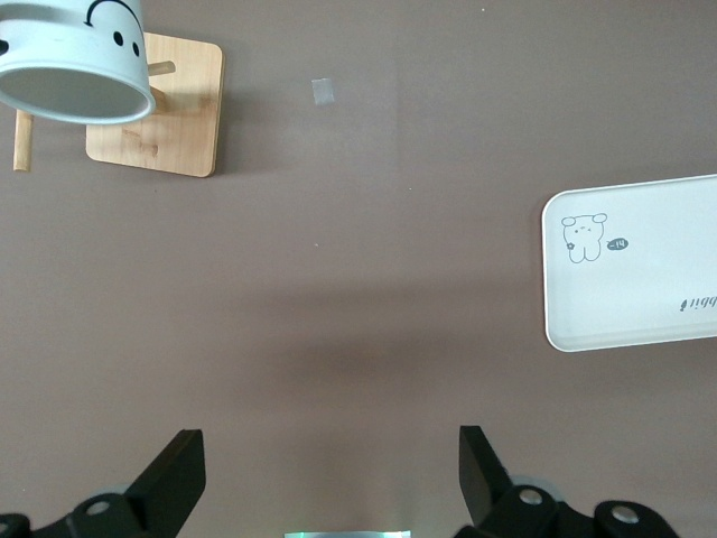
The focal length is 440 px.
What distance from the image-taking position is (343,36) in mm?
527

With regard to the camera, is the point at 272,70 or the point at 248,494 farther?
the point at 248,494

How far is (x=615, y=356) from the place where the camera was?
602mm

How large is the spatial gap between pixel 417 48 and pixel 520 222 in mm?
254

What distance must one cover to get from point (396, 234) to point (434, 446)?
1.025 ft

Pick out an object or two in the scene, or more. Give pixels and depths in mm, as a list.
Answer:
- tray [644, 303]: 585 mm
- rack [167, 124]: 537 mm
- cup [74, 65]: 259 mm

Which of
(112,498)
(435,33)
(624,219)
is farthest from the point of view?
(624,219)

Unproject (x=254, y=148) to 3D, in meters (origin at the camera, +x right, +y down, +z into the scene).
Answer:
(-0.137, -0.160, 0.552)

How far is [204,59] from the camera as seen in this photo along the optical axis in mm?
523

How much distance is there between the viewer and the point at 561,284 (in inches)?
22.82

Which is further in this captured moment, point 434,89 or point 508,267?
point 508,267

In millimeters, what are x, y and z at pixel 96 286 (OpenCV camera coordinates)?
(-360, 17, 584)

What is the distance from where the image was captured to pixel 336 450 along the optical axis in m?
0.628

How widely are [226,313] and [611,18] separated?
24.08 inches

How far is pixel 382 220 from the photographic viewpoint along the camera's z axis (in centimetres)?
56.8

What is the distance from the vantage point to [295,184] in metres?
0.560

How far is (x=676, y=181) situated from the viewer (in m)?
0.555

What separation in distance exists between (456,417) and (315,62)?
0.511 meters
